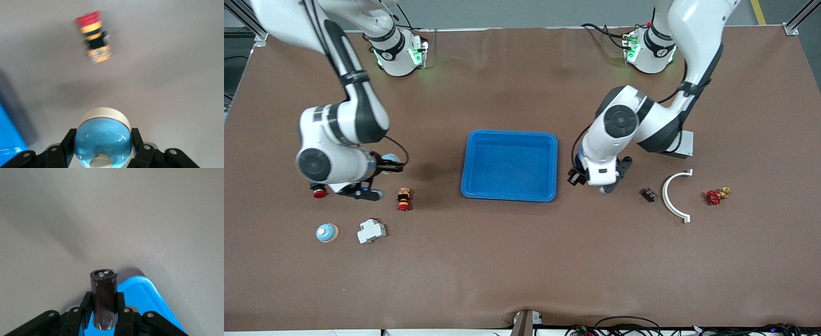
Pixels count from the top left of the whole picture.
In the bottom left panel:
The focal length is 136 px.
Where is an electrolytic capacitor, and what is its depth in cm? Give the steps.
Pixel: (104, 299)
Endpoints: (92, 299), (117, 299)
Size in pixels = 117 − 92 = 25 px
True size ≈ 2.7 cm
Depth = focal length × true size ÷ size in pixels = 136 × 2.7 ÷ 25 = 14.7 cm
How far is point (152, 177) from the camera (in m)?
0.261
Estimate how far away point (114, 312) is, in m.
0.145
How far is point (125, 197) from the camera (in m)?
0.268
